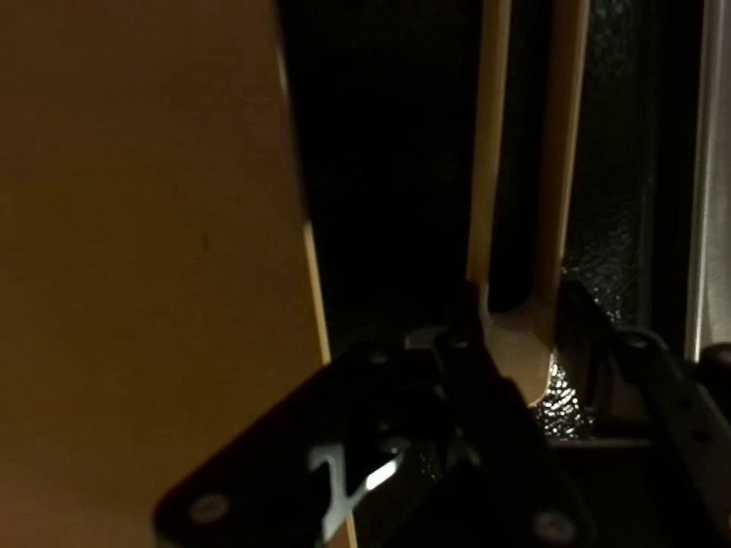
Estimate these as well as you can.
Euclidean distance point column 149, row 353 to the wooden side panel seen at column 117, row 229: 3.6 centimeters.
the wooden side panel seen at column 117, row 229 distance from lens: 15.0 centimeters.
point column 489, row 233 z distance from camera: 15.6 centimeters.
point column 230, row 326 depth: 16.2 centimeters.
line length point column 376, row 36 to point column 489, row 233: 6.0 centimeters.
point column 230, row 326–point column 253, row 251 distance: 2.3 centimeters.
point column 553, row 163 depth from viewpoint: 15.8 centimeters.
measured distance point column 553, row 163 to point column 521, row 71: 2.7 centimeters.
